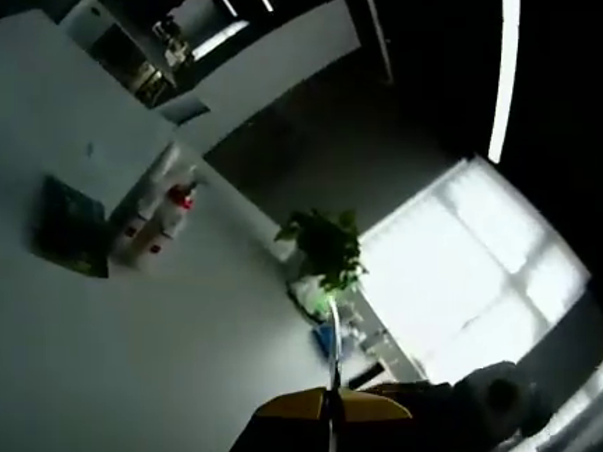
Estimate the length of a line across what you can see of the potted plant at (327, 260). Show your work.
Physical size ≈ 28.1 cm
Opposite edges: (293, 269), (359, 252)
Apparent size = √((359 - 293)² + (269 - 252)²) = 68 px
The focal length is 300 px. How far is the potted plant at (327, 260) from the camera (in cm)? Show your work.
Depth = focal length × physical size / apparent size = 300 × 28.1 / 68 = 124.0 cm
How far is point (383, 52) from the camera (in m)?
2.66
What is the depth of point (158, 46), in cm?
237.9
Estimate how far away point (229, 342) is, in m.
0.49
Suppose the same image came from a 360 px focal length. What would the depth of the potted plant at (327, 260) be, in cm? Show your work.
Depth = focal length × physical size / apparent size = 360 × 28.1 / 68 = 148.8 cm
